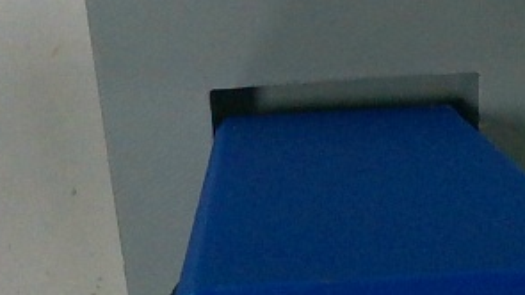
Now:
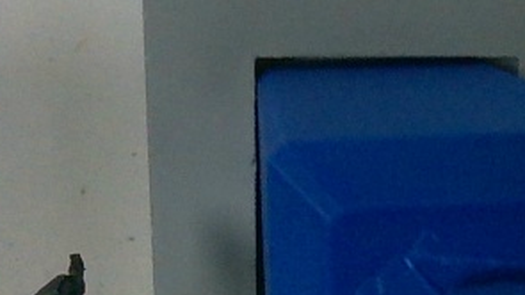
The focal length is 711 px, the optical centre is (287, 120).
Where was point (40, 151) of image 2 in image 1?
[27, 157]
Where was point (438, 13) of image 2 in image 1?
[394, 33]
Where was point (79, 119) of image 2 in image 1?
[62, 124]
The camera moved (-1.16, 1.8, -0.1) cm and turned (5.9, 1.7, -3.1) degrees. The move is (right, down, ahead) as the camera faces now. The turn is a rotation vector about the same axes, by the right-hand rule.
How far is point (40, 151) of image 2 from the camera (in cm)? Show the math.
Same point in image 1: (27, 157)
Lens distortion: small
Corrected for the turn = (27, 157) rotated by (-5.9, -1.7, 3.1) degrees = (-4, 217)
Disparity in y = 217 - 151 = 66 px
Pixels from centre = 217 - 120 = 97 px
Depth = (focal length * move down - pixels from centre * move ahead) / disparity = (711 * 1.8 - 97 * (-0.1)) / 66 = (1279.8 - (-9.7)) / 66 = 1289.5 / 66 = 19.5 cm
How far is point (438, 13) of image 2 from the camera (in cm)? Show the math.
Same point in image 1: (394, 33)
Lens distortion: small
Corrected for the turn = (394, 33) rotated by (-5.9, -1.7, 3.1) degrees = (374, 112)
Disparity in y = 112 - 13 = 99 px
Pixels from centre = 112 - 120 = -8 px
Depth = (focal length * move down - pixels from centre * move ahead) / disparity = (711 * 1.8 - (-8) * (-0.1)) / 99 = (1279.8 - 0.8) / 99 = 1279 / 99 = 12.9 cm
